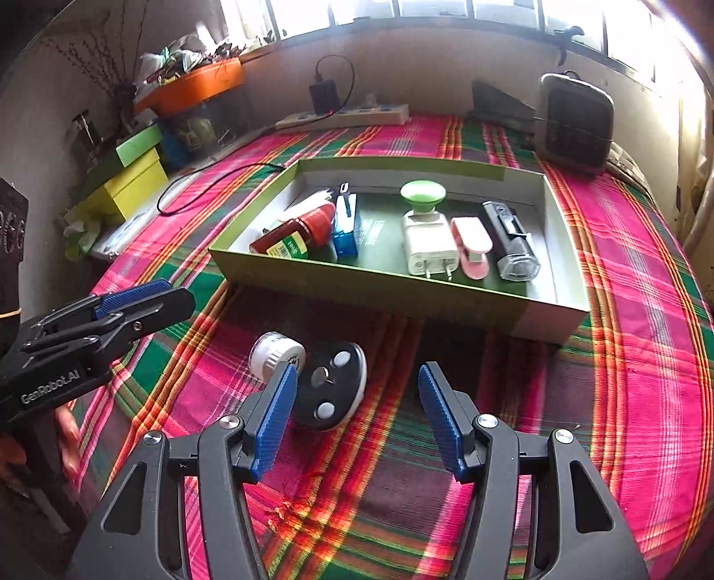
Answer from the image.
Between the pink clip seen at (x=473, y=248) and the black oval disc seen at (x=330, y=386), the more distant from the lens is the pink clip.
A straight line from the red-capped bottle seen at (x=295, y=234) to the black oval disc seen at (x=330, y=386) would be 10.4 centimetres long.
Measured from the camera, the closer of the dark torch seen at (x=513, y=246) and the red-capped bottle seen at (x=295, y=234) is the dark torch.
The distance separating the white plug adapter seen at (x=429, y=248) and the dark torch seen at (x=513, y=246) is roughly 5.7 centimetres.
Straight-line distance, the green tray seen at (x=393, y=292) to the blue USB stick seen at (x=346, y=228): 6.6 centimetres.
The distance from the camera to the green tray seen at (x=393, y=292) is 14.5 centimetres.
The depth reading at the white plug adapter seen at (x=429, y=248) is 16.2 centimetres.
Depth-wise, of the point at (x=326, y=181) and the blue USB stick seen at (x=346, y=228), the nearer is the blue USB stick seen at (x=346, y=228).
